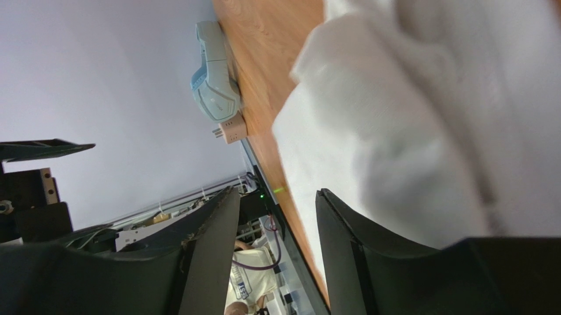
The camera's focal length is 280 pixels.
Question: Can you tell me the distance from the gripper's fingers to the white cloth at column 386, row 61? Roughly is fine.
Answer: ~8 cm

